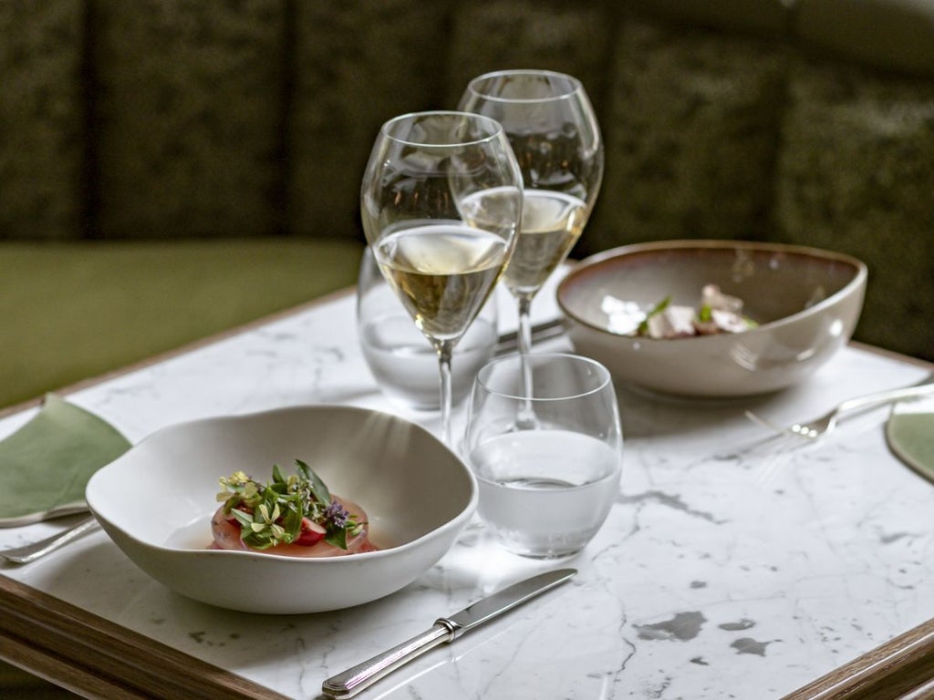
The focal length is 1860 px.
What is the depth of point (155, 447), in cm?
109.2
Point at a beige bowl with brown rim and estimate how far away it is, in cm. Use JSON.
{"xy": [725, 361], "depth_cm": 121.6}
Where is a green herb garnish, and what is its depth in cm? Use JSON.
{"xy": [285, 508], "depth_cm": 101.0}
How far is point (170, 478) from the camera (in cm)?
109.3
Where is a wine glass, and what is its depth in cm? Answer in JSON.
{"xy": [441, 221], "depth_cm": 104.4}
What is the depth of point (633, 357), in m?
1.232
